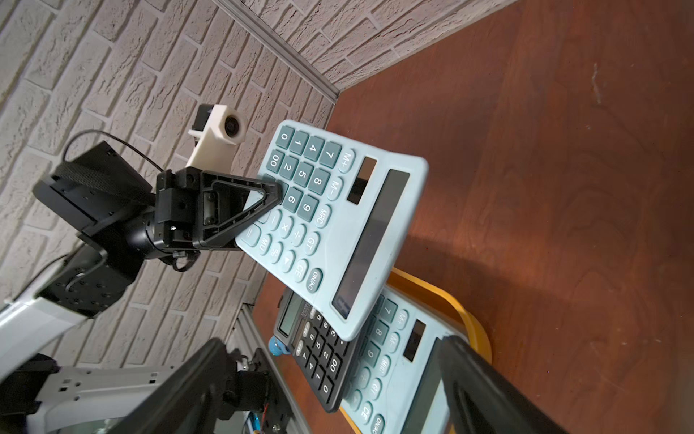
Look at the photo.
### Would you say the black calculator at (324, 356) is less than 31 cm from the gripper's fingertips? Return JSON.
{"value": true}

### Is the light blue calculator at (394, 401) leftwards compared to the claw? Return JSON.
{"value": false}

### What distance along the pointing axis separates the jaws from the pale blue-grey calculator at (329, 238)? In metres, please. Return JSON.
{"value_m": 0.092}

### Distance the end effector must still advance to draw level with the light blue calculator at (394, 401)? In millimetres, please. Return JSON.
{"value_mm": 57}

